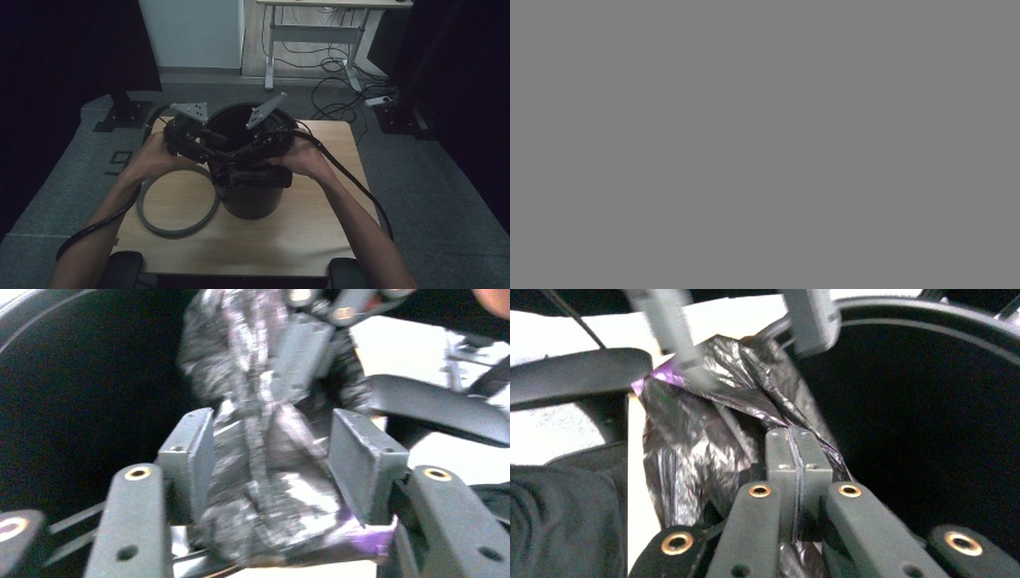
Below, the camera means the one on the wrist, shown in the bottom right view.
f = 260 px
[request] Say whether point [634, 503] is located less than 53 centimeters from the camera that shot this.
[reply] yes
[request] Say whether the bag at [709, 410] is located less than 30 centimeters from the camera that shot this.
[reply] yes
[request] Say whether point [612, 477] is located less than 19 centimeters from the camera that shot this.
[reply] no
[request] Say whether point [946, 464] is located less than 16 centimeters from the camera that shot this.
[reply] no
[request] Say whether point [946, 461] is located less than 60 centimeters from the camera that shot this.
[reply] yes
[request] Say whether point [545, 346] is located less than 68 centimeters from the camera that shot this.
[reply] no
